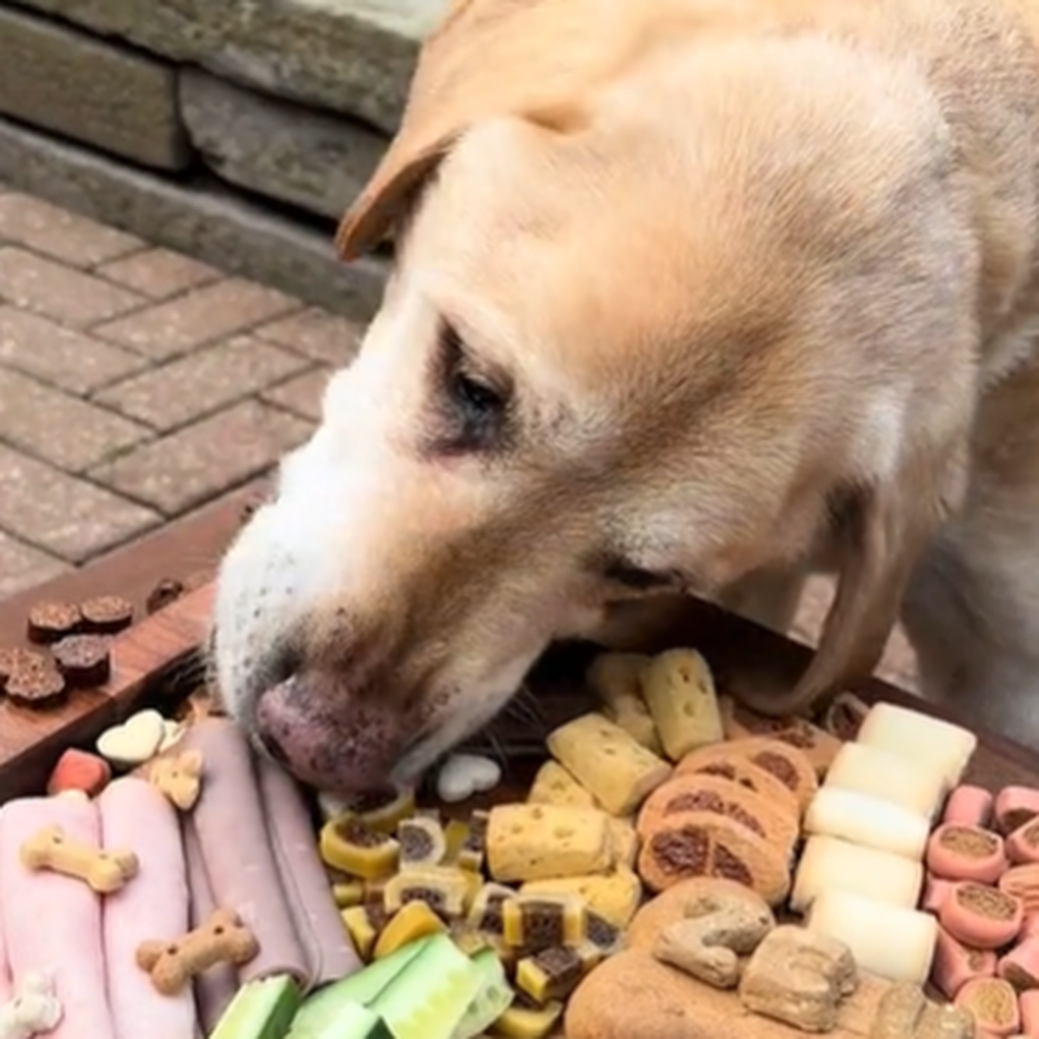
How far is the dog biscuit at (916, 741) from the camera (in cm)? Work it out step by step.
Opposite edges: (866, 711), (967, 766)
Actual span ≈ 3.8 cm
Apparent span = √((967 - 866)² + (766 - 711)²) = 115 px
Focal length ≈ 2190 px
Depth = focal length · actual span / apparent span = 2190 · 3.8 / 115 = 72.4 cm
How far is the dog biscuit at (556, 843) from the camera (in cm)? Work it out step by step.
Opposite edges: (484, 848), (611, 834)
Actual span ≈ 3.9 cm
Apparent span = √((611 - 484)² + (848 - 834)²) = 128 px
Depth = focal length · actual span / apparent span = 2190 · 3.9 / 128 = 66.7 cm
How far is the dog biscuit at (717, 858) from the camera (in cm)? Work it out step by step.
Opposite edges: (639, 847), (791, 865)
Actual span ≈ 4.7 cm
Apparent span = √((791 - 639)² + (865 - 847)²) = 153 px
Depth = focal length · actual span / apparent span = 2190 · 4.7 / 153 = 67.3 cm
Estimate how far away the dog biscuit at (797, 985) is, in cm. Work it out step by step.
Opposite edges: (749, 957), (848, 997)
Actual span ≈ 3.0 cm
Apparent span = √((848 - 749)² + (997 - 957)²) = 107 px
Depth = focal length · actual span / apparent span = 2190 · 3.0 / 107 = 61.4 cm
